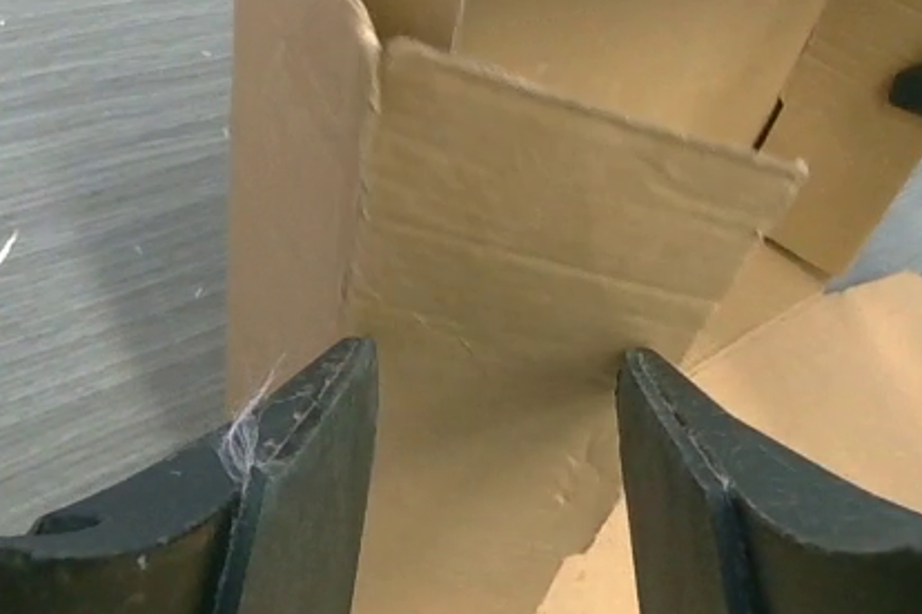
**Question:** How far is the box @ column 573, row 154 from the end effector fingertips?
**Answer:** approx. 4.2 cm

